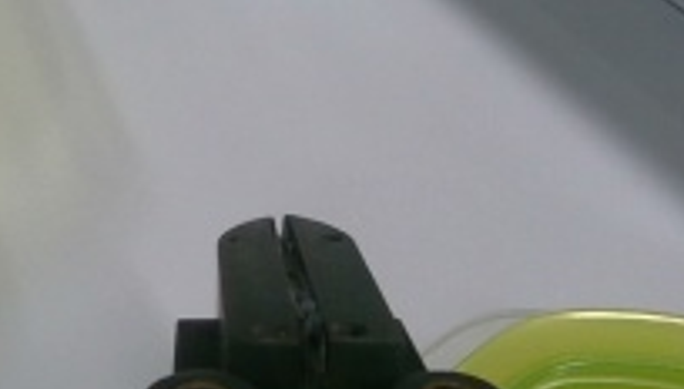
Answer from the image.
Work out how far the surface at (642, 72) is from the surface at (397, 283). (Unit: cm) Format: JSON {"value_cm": 8.7}
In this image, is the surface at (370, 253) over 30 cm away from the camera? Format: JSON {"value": false}
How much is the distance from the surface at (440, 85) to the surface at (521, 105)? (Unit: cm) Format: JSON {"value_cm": 2.0}
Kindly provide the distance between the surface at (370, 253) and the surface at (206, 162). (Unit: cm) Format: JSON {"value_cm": 4.8}
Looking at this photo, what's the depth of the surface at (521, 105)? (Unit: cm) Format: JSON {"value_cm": 19.6}
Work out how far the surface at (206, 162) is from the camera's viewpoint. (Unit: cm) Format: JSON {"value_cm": 18.5}
